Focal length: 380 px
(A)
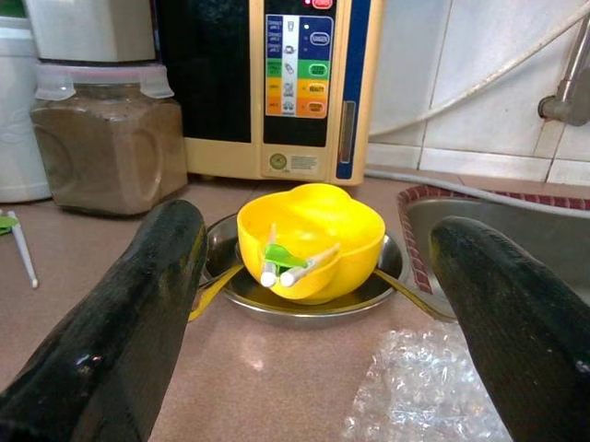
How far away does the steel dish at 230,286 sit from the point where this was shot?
about 9.7 inches

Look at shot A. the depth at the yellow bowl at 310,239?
about 12.1 inches

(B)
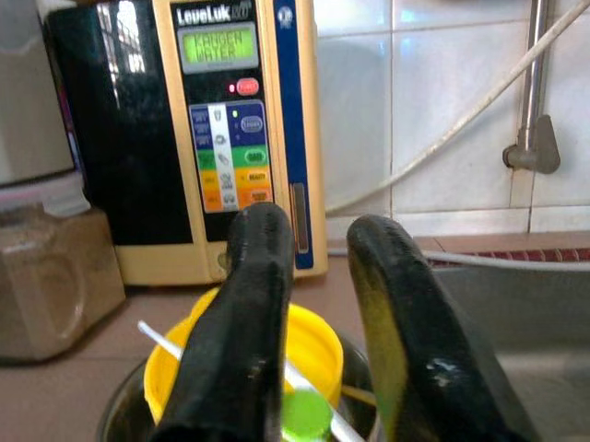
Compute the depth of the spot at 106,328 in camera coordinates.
about 13.4 inches

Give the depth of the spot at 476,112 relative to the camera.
about 16.9 inches

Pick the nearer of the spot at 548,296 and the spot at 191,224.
the spot at 191,224

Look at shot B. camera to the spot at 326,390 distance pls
about 7.1 inches

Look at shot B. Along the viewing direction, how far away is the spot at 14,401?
about 10.2 inches

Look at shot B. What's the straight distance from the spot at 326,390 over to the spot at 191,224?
about 8.8 inches

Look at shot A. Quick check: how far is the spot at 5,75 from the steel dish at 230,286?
about 11.4 inches

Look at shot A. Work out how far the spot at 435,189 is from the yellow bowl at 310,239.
about 10.5 inches

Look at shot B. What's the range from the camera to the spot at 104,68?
about 12.7 inches

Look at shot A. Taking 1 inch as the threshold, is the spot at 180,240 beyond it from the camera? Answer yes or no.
yes

